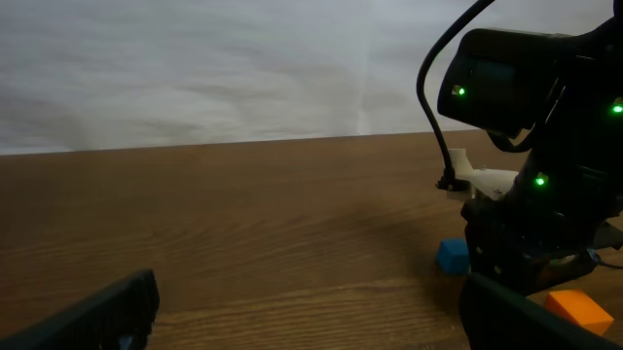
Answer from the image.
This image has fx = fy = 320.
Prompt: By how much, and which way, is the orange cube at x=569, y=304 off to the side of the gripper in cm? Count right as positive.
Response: +18.3

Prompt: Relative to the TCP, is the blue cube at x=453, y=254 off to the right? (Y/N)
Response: Y

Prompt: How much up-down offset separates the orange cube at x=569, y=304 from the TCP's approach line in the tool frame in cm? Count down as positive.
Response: +10.8

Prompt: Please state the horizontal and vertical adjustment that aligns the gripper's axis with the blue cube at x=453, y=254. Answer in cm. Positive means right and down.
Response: +14.7, +15.2

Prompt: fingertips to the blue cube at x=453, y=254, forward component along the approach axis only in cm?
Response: 20.4

